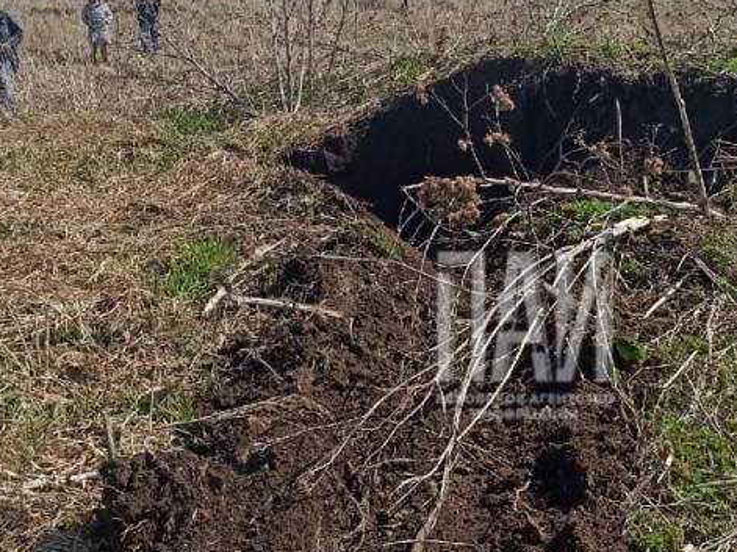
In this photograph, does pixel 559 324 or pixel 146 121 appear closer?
pixel 559 324

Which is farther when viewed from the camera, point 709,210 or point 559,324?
point 709,210

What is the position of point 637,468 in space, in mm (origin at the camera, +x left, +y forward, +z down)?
(-869, 2929, 621)

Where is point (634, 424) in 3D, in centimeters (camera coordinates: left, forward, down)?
(-92, 314, 52)

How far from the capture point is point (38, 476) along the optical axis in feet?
11.1

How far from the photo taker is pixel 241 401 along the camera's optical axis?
12.2 ft

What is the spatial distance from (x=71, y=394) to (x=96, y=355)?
12.2 inches

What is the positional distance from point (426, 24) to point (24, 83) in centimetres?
545

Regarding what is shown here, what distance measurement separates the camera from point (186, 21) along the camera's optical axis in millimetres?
14235

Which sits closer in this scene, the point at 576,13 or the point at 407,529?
the point at 407,529

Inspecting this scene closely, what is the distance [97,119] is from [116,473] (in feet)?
21.8

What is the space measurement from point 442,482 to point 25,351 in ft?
6.85

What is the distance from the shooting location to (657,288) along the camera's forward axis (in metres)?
3.91

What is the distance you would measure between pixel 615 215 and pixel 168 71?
7750 millimetres

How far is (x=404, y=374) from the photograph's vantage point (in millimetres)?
3627

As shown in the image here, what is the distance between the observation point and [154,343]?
4247 mm

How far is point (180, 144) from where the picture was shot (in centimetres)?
798

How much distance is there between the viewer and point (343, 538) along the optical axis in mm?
2826

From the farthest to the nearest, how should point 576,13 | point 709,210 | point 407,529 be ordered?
1. point 576,13
2. point 709,210
3. point 407,529

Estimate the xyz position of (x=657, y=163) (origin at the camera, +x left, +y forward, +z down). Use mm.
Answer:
(-1461, 4509, -568)

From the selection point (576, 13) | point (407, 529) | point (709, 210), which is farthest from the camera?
point (576, 13)

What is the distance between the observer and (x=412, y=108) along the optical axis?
25.6 feet

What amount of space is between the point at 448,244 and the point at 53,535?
279cm
